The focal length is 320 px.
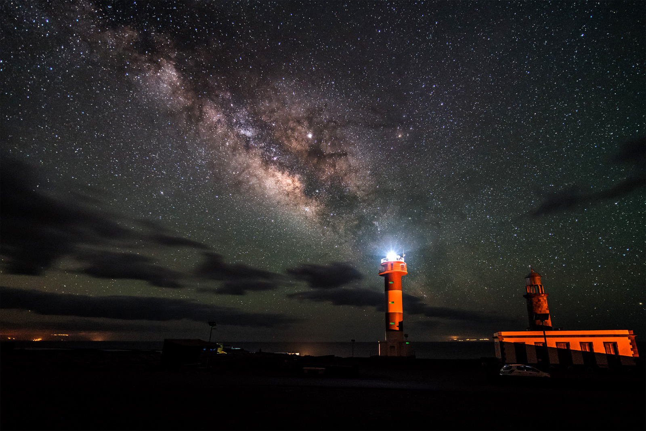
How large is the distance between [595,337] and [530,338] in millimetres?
6665

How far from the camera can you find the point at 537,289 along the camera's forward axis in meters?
52.9

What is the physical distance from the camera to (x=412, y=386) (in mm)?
18688

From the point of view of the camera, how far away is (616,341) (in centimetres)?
3591

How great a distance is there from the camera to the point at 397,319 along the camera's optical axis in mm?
47281

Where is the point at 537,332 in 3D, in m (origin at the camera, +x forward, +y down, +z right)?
(41.47, 15.08, 27.69)

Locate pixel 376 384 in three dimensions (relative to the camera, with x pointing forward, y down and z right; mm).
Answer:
(19438, 10214, 3254)

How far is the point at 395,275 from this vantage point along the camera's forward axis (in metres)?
49.9

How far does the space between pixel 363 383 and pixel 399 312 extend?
2948 cm

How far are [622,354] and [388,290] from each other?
27083 millimetres

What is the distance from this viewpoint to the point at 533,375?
66.1 ft

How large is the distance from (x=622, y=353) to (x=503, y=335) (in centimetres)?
1196

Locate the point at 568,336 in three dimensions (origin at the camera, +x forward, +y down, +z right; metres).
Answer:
(39.00, 14.67, 29.76)

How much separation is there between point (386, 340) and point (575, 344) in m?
22.6

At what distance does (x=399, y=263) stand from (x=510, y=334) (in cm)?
1730

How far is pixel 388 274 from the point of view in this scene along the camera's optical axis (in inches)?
1987

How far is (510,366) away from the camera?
23.0 metres

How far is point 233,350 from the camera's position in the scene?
79.9 m
